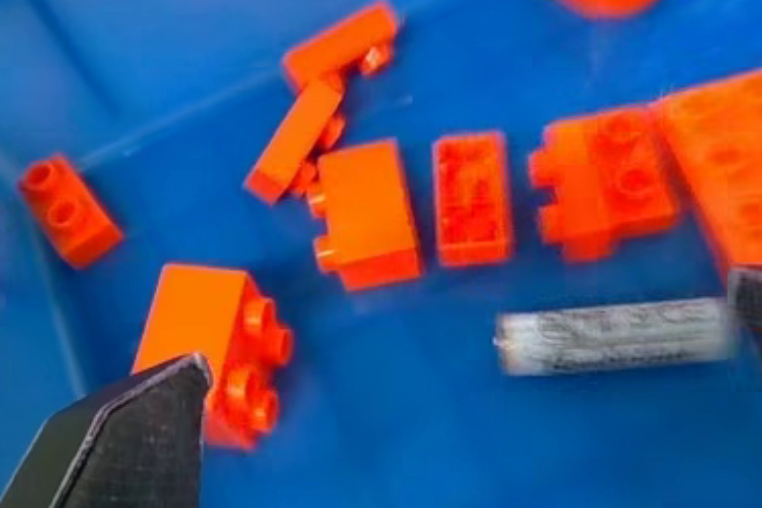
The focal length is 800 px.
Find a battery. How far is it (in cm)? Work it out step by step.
Location: (693, 330)
Edges: (612, 305), (617, 368)
Size in pixels = sqrt((617 - 612)^2 + (368 - 305)^2) = 63 px
Physical size: about 1.3 cm
Depth = focal length * physical size / size in pixels = 800 * 1.3 / 63 = 16.5 cm
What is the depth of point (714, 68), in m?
0.204
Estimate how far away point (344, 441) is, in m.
0.173
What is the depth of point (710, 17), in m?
0.210
